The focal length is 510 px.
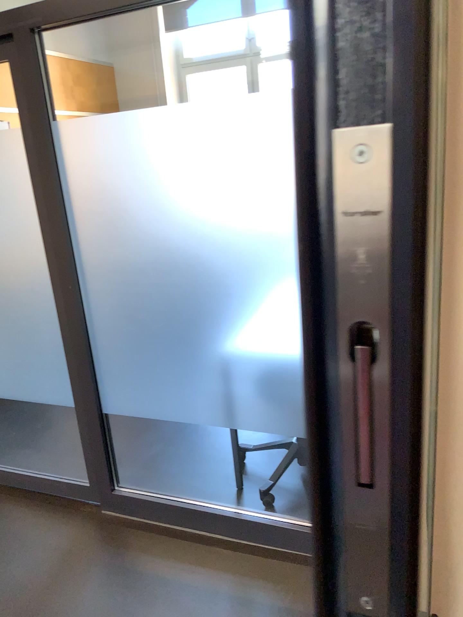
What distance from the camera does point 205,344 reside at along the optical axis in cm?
200

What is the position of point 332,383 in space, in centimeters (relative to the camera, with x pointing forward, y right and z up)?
(30, 6, -5)

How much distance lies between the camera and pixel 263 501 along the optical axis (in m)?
2.37

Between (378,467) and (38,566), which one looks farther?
(38,566)

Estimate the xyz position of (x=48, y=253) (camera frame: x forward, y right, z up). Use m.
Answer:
(2.11, -0.75, 0.20)

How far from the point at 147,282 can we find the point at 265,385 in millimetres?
607

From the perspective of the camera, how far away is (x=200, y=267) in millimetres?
1903

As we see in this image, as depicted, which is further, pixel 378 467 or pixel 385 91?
pixel 378 467

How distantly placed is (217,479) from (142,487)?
1.24 feet

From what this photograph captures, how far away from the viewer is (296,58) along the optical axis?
27 centimetres

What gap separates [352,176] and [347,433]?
153 mm

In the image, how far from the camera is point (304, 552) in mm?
2045

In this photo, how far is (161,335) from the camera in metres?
2.06

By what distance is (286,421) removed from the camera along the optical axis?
196cm

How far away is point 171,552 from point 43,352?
1.05 m

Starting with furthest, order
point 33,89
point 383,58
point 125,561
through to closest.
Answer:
1. point 125,561
2. point 33,89
3. point 383,58

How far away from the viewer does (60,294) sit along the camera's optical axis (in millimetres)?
2170

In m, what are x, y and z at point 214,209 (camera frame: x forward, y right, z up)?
(1.81, -0.06, 0.32)

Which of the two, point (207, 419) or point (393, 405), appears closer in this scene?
point (393, 405)

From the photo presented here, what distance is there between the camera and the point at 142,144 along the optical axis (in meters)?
1.84

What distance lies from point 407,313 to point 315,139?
0.11 m

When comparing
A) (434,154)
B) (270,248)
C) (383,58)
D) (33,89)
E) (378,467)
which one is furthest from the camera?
(33,89)

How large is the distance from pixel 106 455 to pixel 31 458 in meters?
0.73
